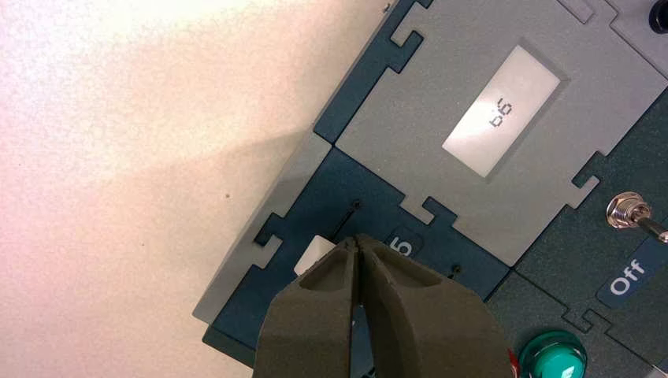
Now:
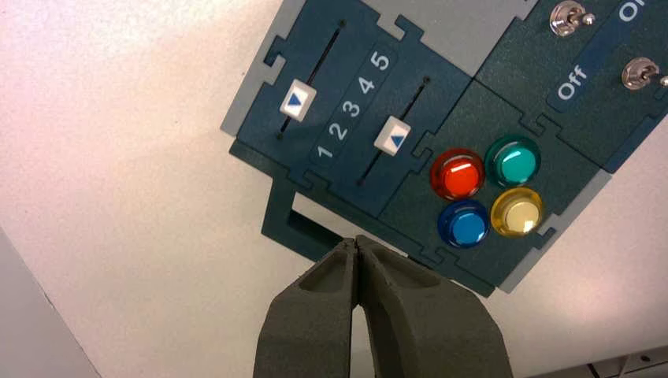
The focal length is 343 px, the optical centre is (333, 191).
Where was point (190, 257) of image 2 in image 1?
out of view
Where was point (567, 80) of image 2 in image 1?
[622, 275]
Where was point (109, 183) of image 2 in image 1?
[54, 308]
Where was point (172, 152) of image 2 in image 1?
[136, 277]
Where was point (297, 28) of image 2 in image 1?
[299, 205]
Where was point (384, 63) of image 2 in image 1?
[406, 249]
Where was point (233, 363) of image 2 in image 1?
out of view
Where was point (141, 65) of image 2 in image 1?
[104, 180]
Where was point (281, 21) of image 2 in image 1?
[281, 195]
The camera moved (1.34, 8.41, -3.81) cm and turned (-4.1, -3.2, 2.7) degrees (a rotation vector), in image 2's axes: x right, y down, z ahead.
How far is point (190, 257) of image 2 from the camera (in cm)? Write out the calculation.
Match in image 1: out of view, so can't triangulate
Depth by eye ≈ 32.3 cm
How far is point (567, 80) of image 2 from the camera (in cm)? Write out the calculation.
Match in image 1: (622, 275)
Lens distortion: small
Corrected for the turn = (622, 275) rotated by (4.1, 3.2, -2.7) degrees = (655, 238)
Parallax in y = 238 − 80 = 158 px
Pixels from centre = 238 − 191 = 47 px
Depth = (focal length × move down − pixels from centre × move ahead) ÷ parallax = (343 × 8.41 − 47 × (-3.81)) ÷ 158 = (2884.63 − (-179.07)) ÷ 158 = 3063.7 ÷ 158 = 19.4 cm
